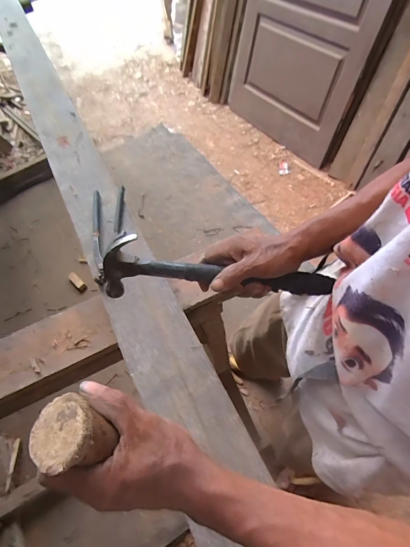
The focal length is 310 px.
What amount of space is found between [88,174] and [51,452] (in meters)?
0.591

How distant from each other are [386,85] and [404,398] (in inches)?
57.84

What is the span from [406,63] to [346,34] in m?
0.263

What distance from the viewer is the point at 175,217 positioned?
1.683 meters

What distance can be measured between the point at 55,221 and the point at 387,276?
1771mm

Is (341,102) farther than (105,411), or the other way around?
(341,102)

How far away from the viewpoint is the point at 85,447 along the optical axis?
22.8cm

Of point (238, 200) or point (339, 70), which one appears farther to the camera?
point (238, 200)

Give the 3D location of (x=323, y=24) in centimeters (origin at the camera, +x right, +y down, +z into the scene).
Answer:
(50.1, -105.3, 132.7)

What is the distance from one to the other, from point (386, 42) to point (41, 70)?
4.216 ft

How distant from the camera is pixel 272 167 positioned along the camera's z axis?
1786 mm

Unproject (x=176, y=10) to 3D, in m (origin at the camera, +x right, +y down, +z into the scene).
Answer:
(-0.181, -1.660, 1.980)

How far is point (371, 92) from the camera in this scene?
1.365m

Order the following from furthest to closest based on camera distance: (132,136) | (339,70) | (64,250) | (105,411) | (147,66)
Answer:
(147,66) → (132,136) → (64,250) → (339,70) → (105,411)

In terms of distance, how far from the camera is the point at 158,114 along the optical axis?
216.5cm

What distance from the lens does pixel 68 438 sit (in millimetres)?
228

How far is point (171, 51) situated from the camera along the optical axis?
2276 mm

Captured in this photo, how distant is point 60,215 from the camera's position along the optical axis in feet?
5.737

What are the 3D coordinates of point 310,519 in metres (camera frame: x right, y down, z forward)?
(0.085, 0.198, 0.252)

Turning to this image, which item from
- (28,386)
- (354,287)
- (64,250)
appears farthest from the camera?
(64,250)

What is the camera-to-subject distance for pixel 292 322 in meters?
0.569

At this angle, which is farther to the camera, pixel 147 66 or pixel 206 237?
pixel 147 66

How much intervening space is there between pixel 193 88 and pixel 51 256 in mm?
1451
